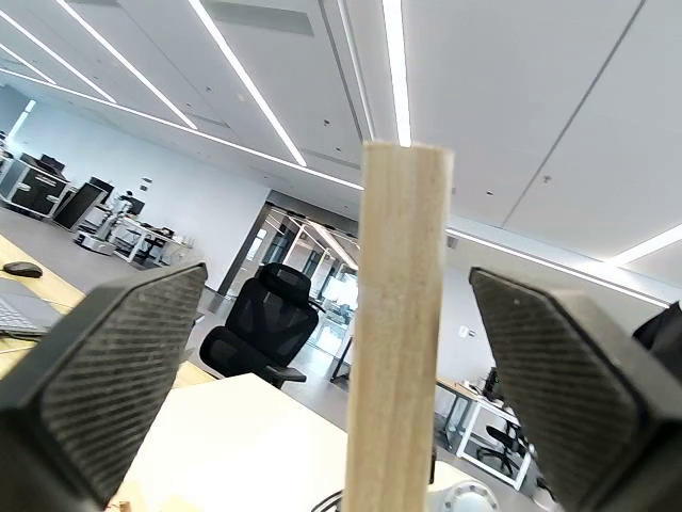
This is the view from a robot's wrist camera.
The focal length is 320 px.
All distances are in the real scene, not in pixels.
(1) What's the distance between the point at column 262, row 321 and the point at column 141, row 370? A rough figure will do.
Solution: 156cm
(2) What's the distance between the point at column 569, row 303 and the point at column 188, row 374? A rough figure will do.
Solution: 93cm
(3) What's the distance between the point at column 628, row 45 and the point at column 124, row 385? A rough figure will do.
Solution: 255cm
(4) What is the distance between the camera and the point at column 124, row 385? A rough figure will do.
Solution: 6cm
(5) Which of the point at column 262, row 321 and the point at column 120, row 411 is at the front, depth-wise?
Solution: the point at column 120, row 411
